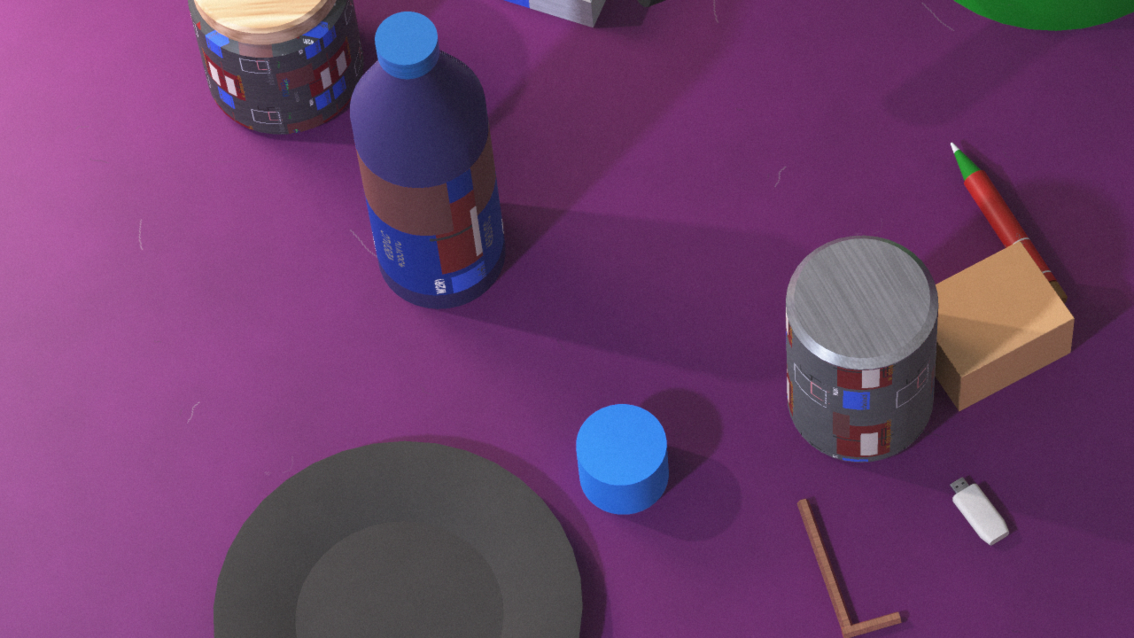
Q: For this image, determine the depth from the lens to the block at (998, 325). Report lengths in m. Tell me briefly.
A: Roughly 2.10 meters from the viewpoint.
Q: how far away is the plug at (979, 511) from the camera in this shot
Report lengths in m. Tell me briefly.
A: Roughly 2.08 meters.
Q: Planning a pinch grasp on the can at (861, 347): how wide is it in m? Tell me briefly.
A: Approximately 0.07 meters.
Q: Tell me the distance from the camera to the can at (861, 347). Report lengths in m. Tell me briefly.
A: Close to 2.01 meters.
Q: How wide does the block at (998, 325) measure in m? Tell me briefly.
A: I'd put it at 0.07 meters.
